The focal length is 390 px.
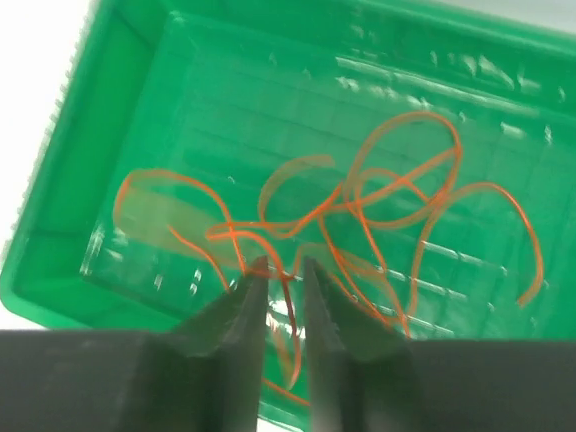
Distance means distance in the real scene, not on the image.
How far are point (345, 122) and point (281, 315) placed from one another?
13.8cm

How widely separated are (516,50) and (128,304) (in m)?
0.290

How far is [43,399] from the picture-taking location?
30 millimetres

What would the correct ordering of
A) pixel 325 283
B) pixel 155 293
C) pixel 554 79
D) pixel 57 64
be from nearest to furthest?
pixel 325 283 → pixel 554 79 → pixel 155 293 → pixel 57 64

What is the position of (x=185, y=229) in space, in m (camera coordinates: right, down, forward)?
(-0.073, 0.010, 0.279)

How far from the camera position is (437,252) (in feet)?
0.826

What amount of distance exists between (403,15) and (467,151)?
94 mm

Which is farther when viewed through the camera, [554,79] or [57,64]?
[57,64]

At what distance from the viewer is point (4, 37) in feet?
1.017

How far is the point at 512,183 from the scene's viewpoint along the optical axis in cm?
24.9

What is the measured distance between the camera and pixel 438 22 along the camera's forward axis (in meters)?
0.217

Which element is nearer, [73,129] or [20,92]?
[73,129]

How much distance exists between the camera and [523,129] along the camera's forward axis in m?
0.251

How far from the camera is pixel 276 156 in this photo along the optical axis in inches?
10.81

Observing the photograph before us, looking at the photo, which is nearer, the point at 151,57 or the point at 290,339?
the point at 290,339

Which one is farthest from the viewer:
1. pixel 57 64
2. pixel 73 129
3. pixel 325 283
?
pixel 57 64

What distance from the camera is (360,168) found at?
26.4 cm

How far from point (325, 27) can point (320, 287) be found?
20.1 centimetres

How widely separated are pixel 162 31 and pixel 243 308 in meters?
0.274

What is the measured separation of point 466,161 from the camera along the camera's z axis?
25.4 centimetres

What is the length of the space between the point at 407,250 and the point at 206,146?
15.8cm

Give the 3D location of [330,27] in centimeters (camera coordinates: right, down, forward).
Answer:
(2.7, -12.1, 25.3)

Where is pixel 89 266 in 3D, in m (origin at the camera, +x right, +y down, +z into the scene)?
(-0.147, 0.037, 0.285)
